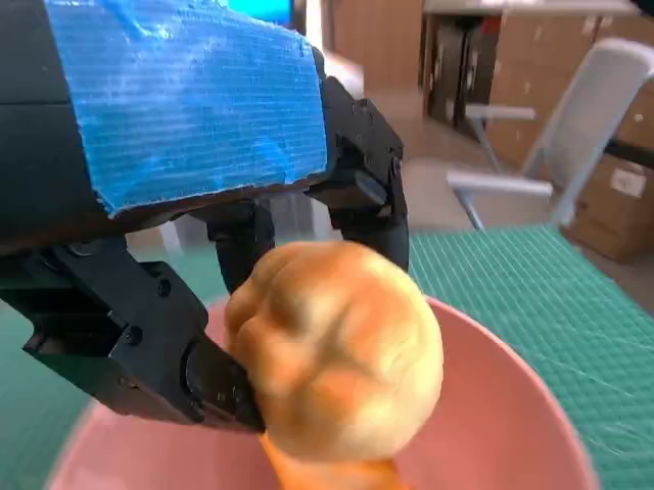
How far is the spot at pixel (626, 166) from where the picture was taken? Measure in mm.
1471 mm or so.
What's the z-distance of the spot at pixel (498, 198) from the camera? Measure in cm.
Looks like 100.4 cm.
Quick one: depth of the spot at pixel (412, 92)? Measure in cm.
Estimated at 379.1 cm.
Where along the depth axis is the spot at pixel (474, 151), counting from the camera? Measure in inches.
Around 104.4 in.
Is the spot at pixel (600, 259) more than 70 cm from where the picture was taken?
Yes
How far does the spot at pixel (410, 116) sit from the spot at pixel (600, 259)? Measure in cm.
About 216.7 cm, straight-line.
